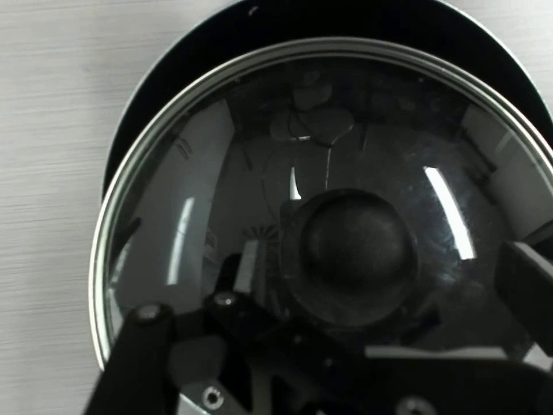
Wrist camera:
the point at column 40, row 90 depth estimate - 32.3 cm
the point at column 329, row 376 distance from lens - 8.3 cm
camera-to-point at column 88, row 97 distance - 32.2 cm
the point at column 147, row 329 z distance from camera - 10.5 cm
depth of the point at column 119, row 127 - 21.7 cm
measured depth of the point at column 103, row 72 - 32.1 cm
